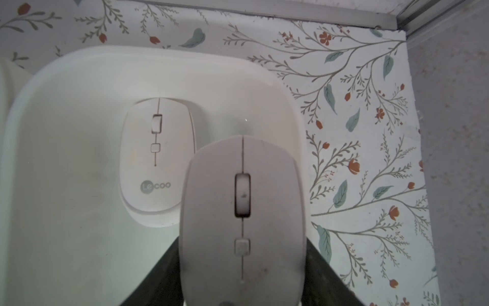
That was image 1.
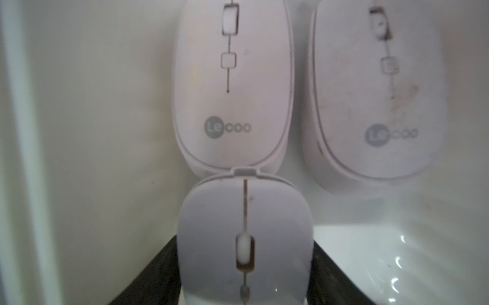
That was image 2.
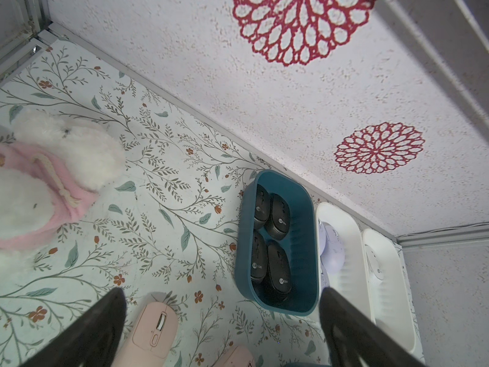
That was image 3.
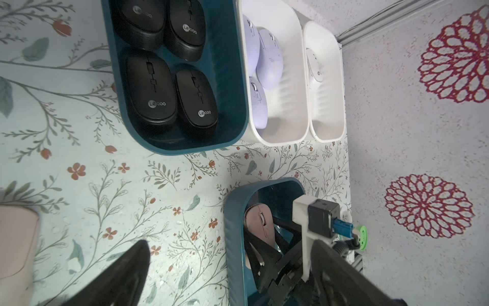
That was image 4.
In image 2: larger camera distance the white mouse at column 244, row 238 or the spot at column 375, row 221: spot at column 375, row 221
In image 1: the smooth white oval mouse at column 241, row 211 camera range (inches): 2.9
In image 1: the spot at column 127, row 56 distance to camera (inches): 4.4
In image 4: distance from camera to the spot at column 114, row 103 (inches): 8.5
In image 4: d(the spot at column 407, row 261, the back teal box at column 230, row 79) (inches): 30.1
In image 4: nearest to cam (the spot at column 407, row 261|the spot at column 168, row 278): spot at column 168, row 278
